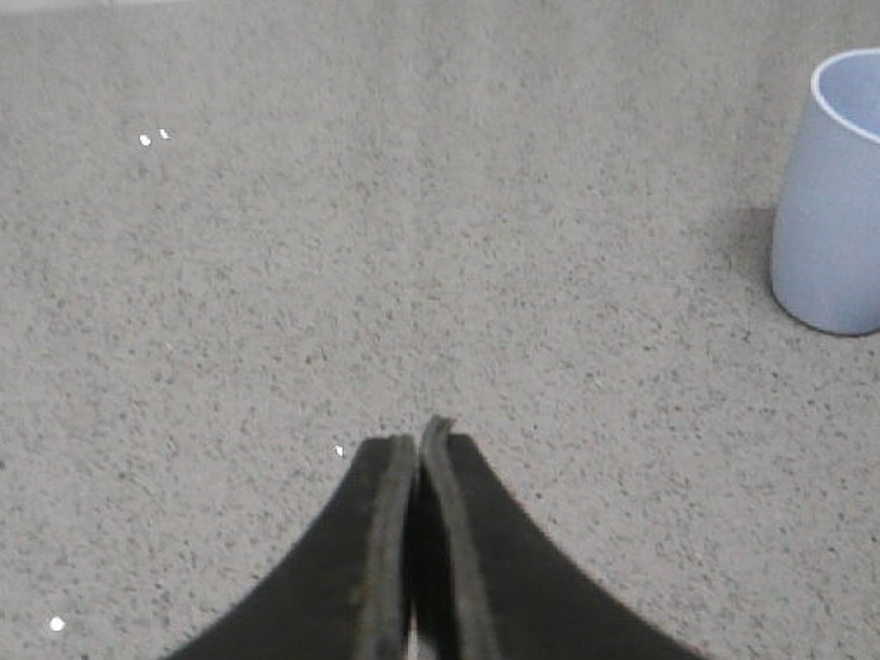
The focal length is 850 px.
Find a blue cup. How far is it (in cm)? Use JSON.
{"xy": [872, 211], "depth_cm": 32.4}
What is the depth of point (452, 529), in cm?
9.1
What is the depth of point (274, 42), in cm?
58.4
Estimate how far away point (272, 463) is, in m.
0.335
